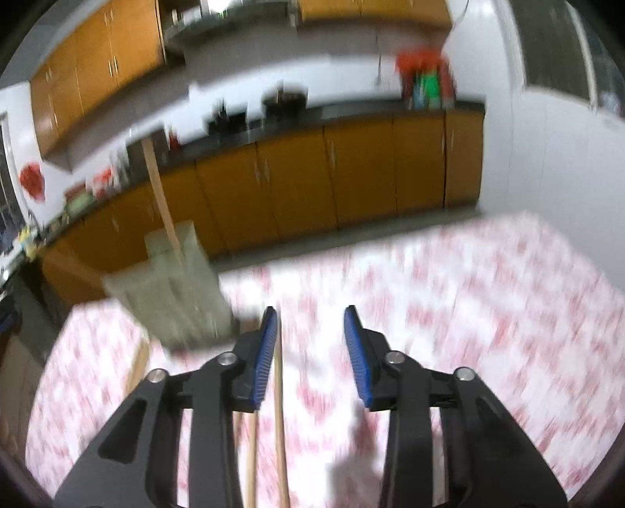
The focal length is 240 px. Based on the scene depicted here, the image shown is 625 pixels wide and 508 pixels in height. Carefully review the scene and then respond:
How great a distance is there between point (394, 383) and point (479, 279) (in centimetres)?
32.4

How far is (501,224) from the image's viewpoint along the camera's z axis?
1.296ft

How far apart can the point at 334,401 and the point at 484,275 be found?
11.38 inches

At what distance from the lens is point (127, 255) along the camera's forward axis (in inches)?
58.57

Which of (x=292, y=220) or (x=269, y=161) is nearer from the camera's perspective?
(x=269, y=161)

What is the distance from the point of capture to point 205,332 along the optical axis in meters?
0.279

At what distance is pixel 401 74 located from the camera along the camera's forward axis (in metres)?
1.398

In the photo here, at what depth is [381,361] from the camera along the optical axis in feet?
0.267

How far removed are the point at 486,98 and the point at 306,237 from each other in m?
1.671

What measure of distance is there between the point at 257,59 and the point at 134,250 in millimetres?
1725

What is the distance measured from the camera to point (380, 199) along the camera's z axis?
1.489 m

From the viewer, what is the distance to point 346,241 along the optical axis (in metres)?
1.546

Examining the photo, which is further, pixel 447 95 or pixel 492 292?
pixel 447 95

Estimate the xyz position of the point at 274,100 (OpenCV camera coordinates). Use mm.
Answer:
(-226, -957, 1256)

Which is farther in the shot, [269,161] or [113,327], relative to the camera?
[269,161]

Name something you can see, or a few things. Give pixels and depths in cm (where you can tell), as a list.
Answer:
- holder (176, 289): 22.8 cm
- chopstick (158, 195)

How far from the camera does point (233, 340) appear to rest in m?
0.299

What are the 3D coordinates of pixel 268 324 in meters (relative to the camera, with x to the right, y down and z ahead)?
(-0.020, 0.033, 0.108)
